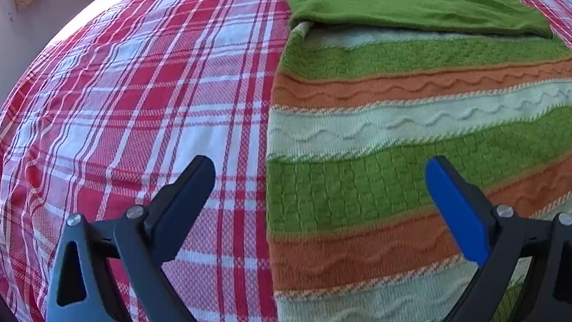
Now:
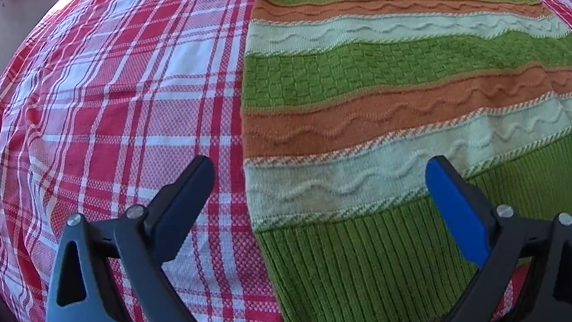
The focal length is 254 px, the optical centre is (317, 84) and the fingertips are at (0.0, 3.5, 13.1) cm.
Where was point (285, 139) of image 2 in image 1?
[320, 270]
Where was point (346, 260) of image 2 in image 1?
out of view
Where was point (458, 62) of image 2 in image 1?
[505, 162]
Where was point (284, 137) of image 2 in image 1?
[319, 268]
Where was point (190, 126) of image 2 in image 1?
[208, 242]
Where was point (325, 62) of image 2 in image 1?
[363, 172]
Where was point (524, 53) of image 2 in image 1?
[567, 137]
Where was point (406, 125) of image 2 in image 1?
[450, 253]
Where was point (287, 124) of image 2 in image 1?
[321, 253]
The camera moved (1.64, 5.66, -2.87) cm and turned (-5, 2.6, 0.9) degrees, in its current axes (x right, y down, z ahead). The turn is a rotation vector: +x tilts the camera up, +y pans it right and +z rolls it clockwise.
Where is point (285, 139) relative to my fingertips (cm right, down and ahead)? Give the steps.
Same point in image 1: (320, 270)
Lens distortion: too large to triangulate
Depth by eye ≈ 14.5 cm
Right of the camera = (x - centre x) * depth / focal length = (285 - 317) * 14.5 / 254 = -1.8 cm
Down from the camera = (y - centre y) * depth / focal length = (139 - 84) * 14.5 / 254 = 3.1 cm
From the fingertips = (right, down, depth) - fingertips = (-1.8, 3.1, 14.5) - (0.0, 3.5, 13.1) = (-1.8, -0.4, 1.4) cm
Is that point where the fingertips would close? maybe
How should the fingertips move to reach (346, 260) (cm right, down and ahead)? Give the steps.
Same point in image 1: out of view, so can't triangulate
Depth by eye ≈ 10.3 cm
Right of the camera ≈ 1.4 cm
Down from the camera ≈ 8.7 cm
From the fingertips = (right, down, depth) - fingertips = (1.4, 8.7, 10.3) - (0.0, 3.5, 13.1) = (1.4, 5.2, -2.8) cm
Is that point where the fingertips would close? no
